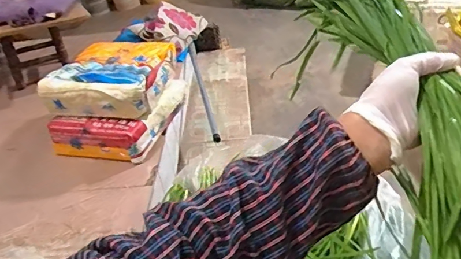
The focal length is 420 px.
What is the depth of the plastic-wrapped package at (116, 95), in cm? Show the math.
Endpoints: (39, 80), (169, 80)
Physical span ≈ 37.0 cm
Span in pixels = 169 − 39 = 130 px
Depth = focal length × physical span / span in pixels = 420 × 37.0 / 130 = 119.5 cm
